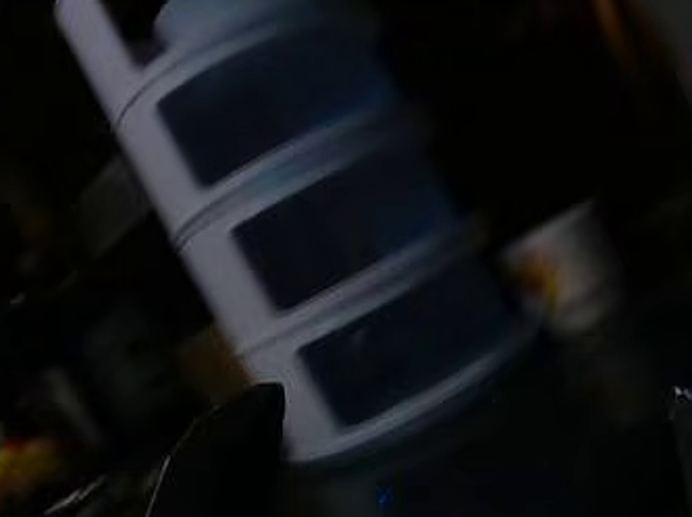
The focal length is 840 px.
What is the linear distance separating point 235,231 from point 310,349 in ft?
0.337

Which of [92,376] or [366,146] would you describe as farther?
[92,376]

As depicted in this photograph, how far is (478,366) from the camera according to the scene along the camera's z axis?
0.613 m

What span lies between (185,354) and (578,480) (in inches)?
25.04

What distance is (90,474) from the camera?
0.914m

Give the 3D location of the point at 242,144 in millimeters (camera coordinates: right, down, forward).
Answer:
(-76, -86, 643)

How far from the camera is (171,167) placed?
0.641 meters

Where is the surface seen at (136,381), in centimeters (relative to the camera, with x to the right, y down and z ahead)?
(-22.3, 13.1, 91.8)

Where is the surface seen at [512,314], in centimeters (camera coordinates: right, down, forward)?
(13.2, 4.4, 65.7)

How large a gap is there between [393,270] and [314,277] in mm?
60

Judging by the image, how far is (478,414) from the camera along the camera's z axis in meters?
0.592

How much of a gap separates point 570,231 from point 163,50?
0.336 metres

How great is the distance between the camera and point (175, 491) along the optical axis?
80 mm

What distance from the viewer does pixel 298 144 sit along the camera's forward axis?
2.017 feet

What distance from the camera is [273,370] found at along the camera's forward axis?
64.4 centimetres

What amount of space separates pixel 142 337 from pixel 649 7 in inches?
25.34

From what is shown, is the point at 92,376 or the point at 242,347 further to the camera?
the point at 92,376

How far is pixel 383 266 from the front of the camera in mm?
609

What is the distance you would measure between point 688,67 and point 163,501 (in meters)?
0.487

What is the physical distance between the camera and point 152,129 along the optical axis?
0.641m

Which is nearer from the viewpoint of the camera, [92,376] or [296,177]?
[296,177]
